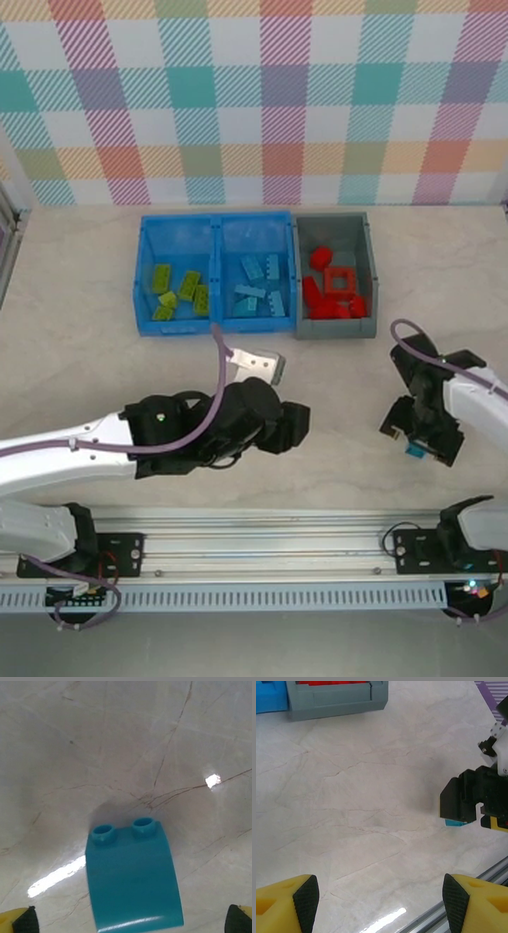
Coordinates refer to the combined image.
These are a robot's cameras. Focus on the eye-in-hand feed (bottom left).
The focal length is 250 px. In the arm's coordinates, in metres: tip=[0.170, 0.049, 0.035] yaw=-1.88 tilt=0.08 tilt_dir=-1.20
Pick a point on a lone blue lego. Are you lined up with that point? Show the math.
Lone blue lego: pixel (133, 878)
Where the gripper would land: (131, 919)
Offset right in the picture ≈ 0.001 m
Offset up in the picture ≈ 0.017 m
Picture right, in the arm's axes = (cos(yaw), sin(yaw)) = (cos(-1.88), sin(-1.88)) = (-0.304, -0.953)
Picture up, in the arm's axes = (-sin(yaw), cos(yaw)) = (0.953, -0.304)
Move = offset right * picture right + offset up * picture up = 0.001 * (-0.304, -0.953) + 0.017 * (0.953, -0.304) = (0.016, -0.006) m
Goal = tip + move = (0.170, 0.049) + (0.016, -0.006) = (0.186, 0.043) m
Length of the move = sqrt(0.016^2 + (-0.006)^2) = 0.017 m
Lined up (within 0.02 m)? 0.017 < 0.02, so yes
